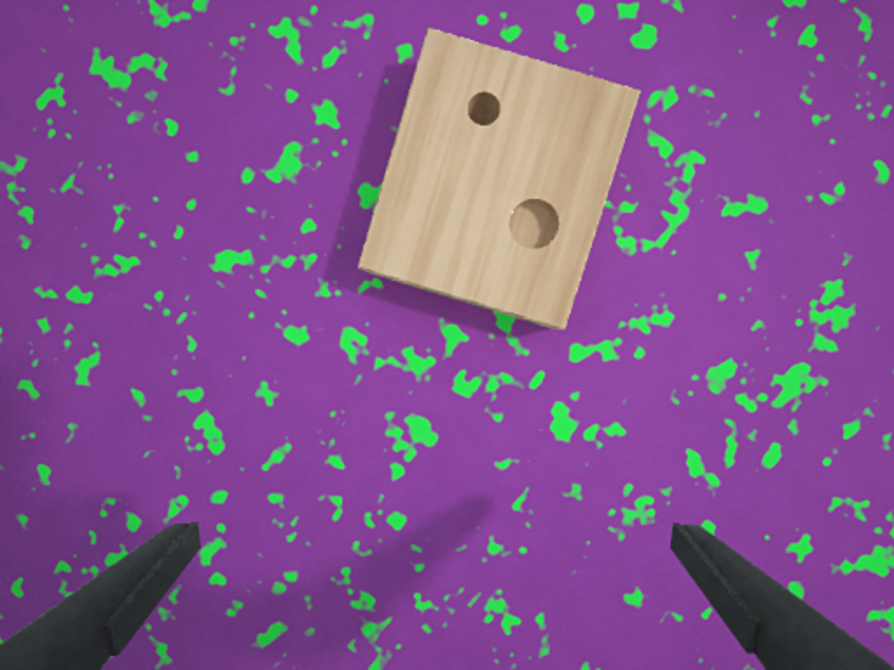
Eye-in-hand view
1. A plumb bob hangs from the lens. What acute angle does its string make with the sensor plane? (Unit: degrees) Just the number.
87
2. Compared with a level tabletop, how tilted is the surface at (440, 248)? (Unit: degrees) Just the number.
0
